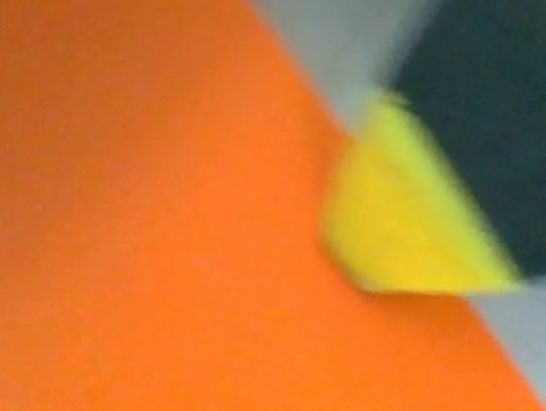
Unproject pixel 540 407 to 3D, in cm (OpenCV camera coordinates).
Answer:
(5.8, 4.4, 17.4)

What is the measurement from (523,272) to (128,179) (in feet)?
0.255

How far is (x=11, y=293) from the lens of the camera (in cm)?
15.1

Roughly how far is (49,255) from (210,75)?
0.045 meters

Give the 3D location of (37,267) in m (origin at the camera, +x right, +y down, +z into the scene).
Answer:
(-0.040, 0.011, 0.153)

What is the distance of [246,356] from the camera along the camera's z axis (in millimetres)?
160

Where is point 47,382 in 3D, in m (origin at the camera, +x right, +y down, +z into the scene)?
(-0.038, 0.030, 0.150)

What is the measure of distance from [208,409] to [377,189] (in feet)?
0.184

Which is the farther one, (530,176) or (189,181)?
(189,181)

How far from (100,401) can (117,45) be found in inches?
2.56

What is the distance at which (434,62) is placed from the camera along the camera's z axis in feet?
0.377

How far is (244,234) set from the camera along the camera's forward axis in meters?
0.164

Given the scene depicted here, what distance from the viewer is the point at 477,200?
0.377ft

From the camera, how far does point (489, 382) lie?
0.172m

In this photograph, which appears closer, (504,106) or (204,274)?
(504,106)

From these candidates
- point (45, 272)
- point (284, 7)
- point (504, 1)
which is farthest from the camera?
point (284, 7)

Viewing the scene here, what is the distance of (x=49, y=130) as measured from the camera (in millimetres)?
158

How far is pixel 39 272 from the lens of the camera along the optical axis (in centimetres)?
15.3

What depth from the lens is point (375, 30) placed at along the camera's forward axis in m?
0.180

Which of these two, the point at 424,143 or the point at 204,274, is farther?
the point at 204,274

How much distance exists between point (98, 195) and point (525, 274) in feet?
0.263

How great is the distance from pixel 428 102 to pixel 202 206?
0.060 metres

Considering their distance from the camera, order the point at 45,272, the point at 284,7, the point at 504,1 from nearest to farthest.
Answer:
the point at 504,1 → the point at 45,272 → the point at 284,7
